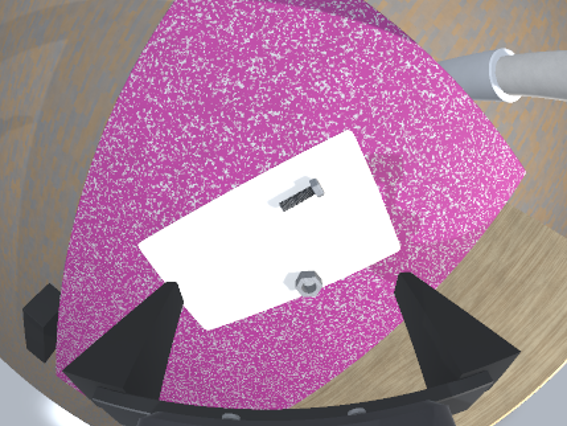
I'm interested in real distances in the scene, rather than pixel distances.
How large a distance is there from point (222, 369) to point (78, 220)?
43.9 centimetres

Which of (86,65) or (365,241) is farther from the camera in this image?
(86,65)

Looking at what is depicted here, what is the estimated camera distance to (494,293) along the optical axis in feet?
1.90

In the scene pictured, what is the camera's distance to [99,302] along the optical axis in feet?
1.64

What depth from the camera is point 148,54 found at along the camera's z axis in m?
0.33

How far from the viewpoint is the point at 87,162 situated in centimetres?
117.8

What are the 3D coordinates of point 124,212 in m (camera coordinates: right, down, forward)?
(-0.268, 0.001, 0.421)

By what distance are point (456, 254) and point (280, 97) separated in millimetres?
405

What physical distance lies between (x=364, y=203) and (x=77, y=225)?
0.52m

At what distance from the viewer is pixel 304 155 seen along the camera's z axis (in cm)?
38.3

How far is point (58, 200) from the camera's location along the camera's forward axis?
125.8cm

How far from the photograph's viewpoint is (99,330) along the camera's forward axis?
0.54 m

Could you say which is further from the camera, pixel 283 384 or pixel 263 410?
pixel 283 384

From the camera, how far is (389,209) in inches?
16.20

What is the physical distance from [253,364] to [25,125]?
175.7 centimetres

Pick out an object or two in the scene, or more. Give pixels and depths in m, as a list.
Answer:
- nut [308,289]: 0.455 m
- bolt [303,195]: 0.385 m

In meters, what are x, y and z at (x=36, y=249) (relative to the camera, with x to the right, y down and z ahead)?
(-1.705, 0.268, 1.394)
